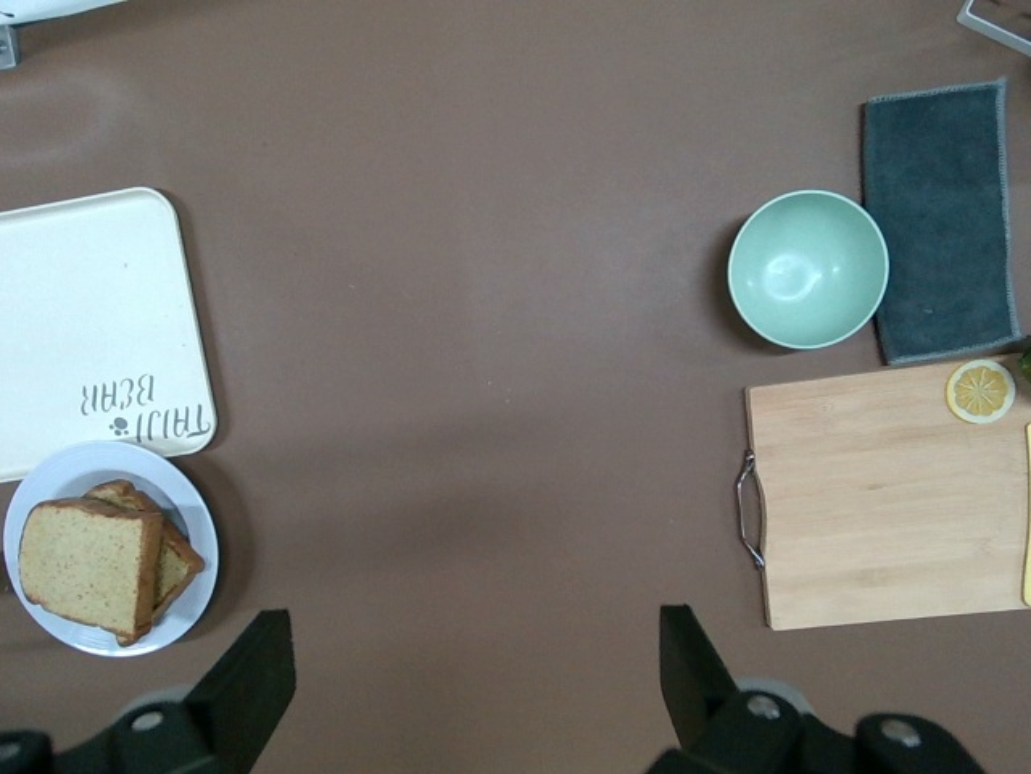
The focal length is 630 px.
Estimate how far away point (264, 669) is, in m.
0.133
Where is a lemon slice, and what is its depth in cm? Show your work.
Pixel: (983, 387)
Edge pixels: (981, 360), (981, 423)
Span in pixels = 423 − 360 = 63 px
Actual span ≈ 5.8 cm
Distance from the camera = focal length × actual span / span in pixels = 630 × 5.8 / 63 = 58.0 cm
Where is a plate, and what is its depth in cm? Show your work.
Pixel: (84, 466)
Edge pixels: (32, 470), (189, 627)
Span in pixels = √((189 − 32)² + (627 − 470)²) = 222 px
Actual span ≈ 22.0 cm
Distance from the camera = focal length × actual span / span in pixels = 630 × 22.0 / 222 = 62.4 cm
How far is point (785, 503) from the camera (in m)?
0.586
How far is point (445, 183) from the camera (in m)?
0.591
